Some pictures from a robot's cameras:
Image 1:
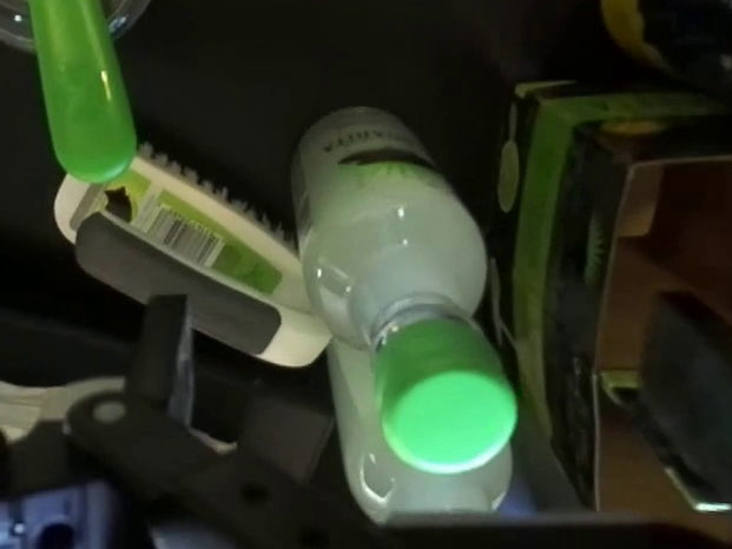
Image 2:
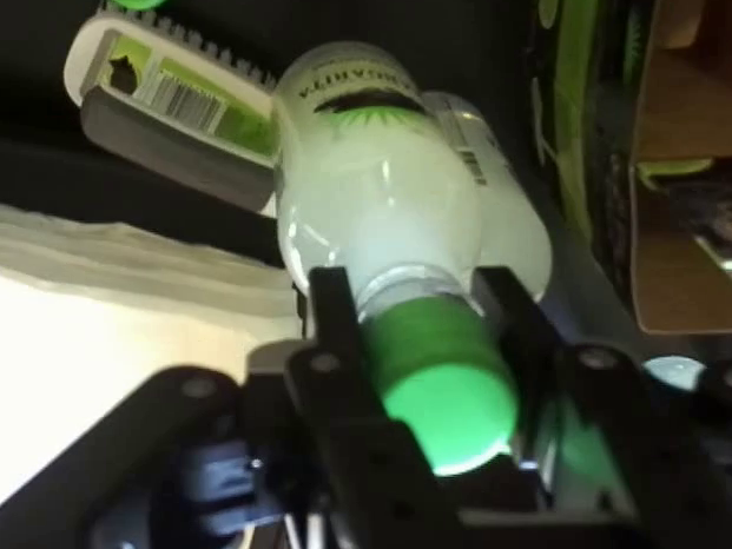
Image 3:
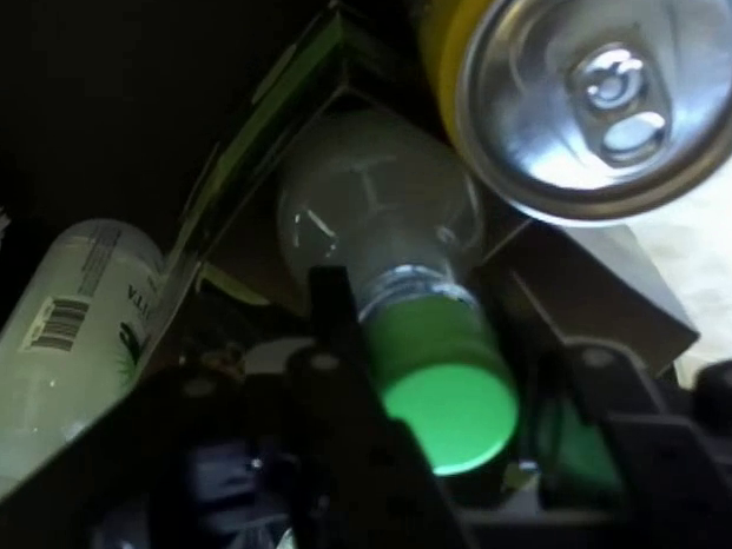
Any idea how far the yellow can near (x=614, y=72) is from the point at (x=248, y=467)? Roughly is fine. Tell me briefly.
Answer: Estimated: 94 mm.
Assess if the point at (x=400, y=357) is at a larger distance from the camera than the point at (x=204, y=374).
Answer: Yes
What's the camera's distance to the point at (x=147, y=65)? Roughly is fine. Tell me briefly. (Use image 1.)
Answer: 293 mm from the camera.
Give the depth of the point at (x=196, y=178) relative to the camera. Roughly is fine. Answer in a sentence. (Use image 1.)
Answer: The camera is 306 mm from the point at (x=196, y=178).
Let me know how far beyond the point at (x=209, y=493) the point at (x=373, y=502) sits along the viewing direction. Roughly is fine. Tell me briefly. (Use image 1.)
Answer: By about 159 mm.
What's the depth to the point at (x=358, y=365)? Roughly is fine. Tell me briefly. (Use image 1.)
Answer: 280 mm.
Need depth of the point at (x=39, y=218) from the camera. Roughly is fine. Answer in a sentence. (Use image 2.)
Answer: The depth is 312 mm.
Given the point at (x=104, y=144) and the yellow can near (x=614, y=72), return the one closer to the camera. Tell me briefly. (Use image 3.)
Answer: the yellow can near (x=614, y=72)
